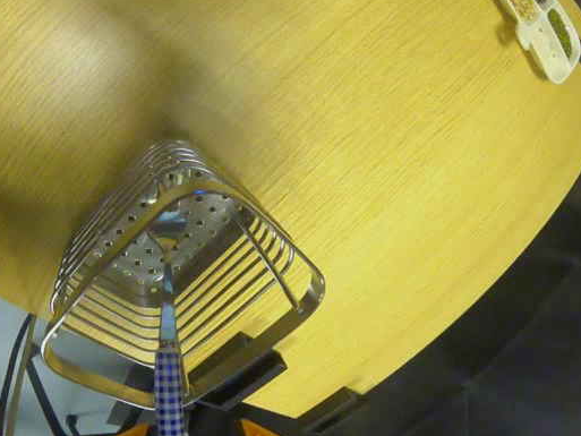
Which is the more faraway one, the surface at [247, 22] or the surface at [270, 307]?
the surface at [270, 307]
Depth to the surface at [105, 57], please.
159 millimeters
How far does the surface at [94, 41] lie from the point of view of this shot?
153 millimeters
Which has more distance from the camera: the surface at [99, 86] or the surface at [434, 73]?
the surface at [434, 73]
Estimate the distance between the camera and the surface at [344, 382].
364 millimeters
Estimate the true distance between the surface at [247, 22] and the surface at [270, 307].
222 millimeters
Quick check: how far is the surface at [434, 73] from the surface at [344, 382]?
347 millimeters
